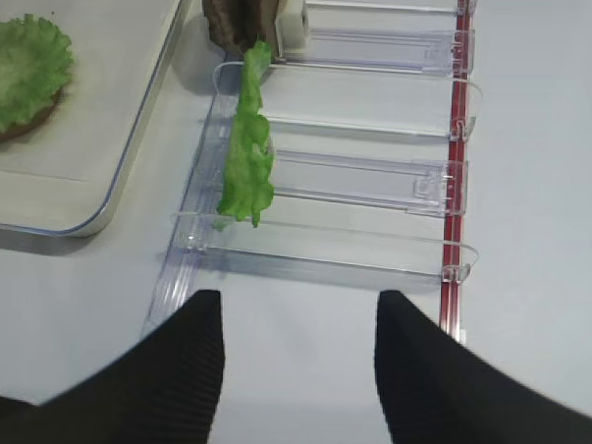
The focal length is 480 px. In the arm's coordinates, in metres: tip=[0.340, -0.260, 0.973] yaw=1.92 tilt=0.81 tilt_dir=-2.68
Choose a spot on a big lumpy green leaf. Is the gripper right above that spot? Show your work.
Big lumpy green leaf: at (28, 49)
Where the gripper would land: (333, 380)
Gap right in the picture ≈ -0.232 m
Gap up in the picture ≈ 0.246 m
Picture right, in the arm's axes = (cos(yaw), sin(yaw)) = (cos(1.92), sin(1.92)) = (-0.342, 0.940)
Picture up, in the arm's axes = (-sin(yaw), cos(yaw)) = (-0.940, -0.342)
Move = gap right · picture right + gap up · picture up = -0.232 · (-0.342, 0.940) + 0.246 · (-0.940, -0.342) = (-0.152, -0.302) m
New position = tip + move = (0.340, -0.260) + (-0.152, -0.302) = (0.188, -0.562) m
Length of the move = √((-0.152)² + (-0.302)²) = 0.338 m
Lined up (within 0.02 m)? 0.338 ≥ 0.02, so no
